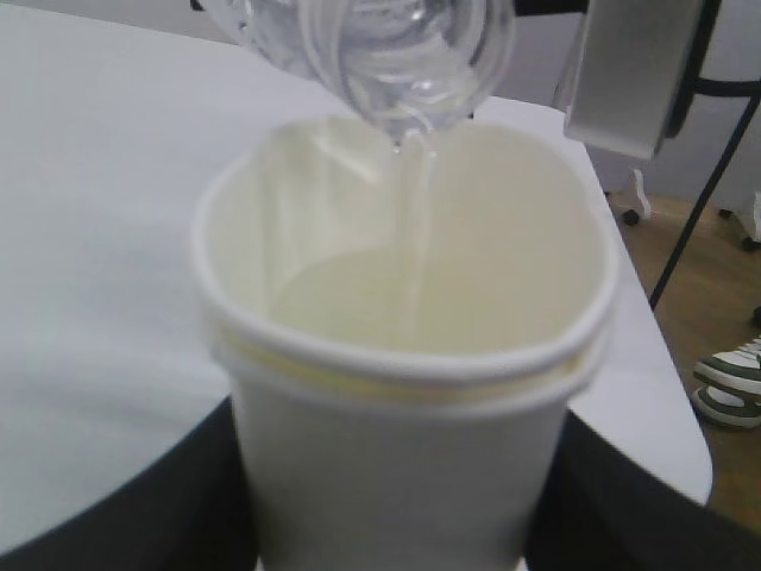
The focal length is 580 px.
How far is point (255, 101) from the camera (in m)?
0.416
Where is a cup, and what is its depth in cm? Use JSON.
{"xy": [341, 493], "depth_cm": 7.7}
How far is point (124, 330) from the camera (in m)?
0.224
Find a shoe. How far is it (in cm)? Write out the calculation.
Position in the image: (725, 409)
Endpoints: (720, 425), (731, 395)
Apparent span = √((731 - 720)² + (425 - 395)²) = 32 px
Actual span ≈ 6.4 cm
Depth = focal length · actual span / apparent span = 580 · 6.4 / 32 = 116.0 cm
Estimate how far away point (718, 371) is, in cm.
116.3
